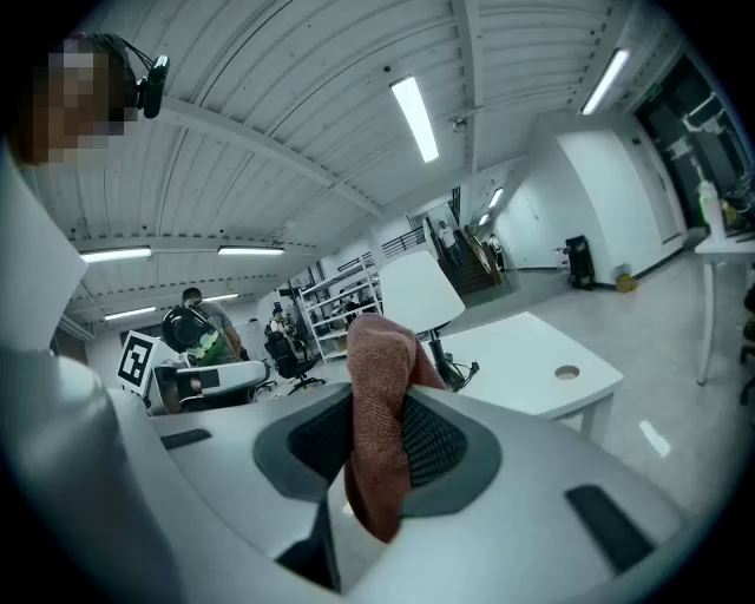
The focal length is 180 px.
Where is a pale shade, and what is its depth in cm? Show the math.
Position in the image: (420, 299)
Endpoints: (393, 261), (435, 327)
Size in the image = sqrt((435 - 393)^2 + (327 - 261)^2) = 78 px
Actual size ≈ 18.3 cm
Distance = focal length * actual size / size in the image = 180 * 18.3 / 78 = 42.2 cm
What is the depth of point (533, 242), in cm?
348.0
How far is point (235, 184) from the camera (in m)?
1.609
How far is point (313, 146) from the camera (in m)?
1.617
